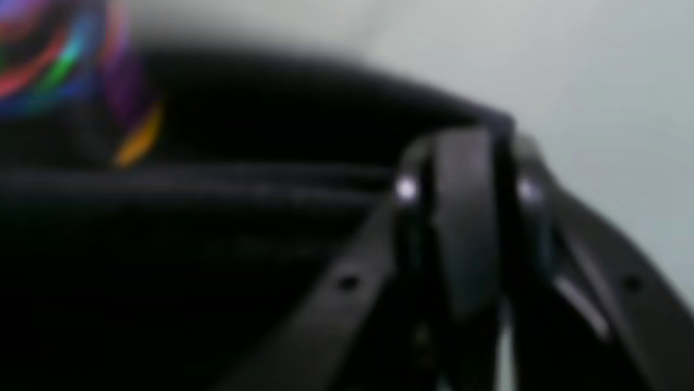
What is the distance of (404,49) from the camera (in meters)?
0.334

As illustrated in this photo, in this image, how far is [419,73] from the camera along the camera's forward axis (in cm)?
32.6

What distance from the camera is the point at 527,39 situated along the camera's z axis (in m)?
0.334

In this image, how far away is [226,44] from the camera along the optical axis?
1.102 ft

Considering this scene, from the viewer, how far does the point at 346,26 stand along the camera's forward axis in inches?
13.46

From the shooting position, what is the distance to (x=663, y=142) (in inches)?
11.92

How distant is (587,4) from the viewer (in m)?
0.345

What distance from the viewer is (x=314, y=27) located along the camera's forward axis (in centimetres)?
34.1

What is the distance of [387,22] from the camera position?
34.2 cm
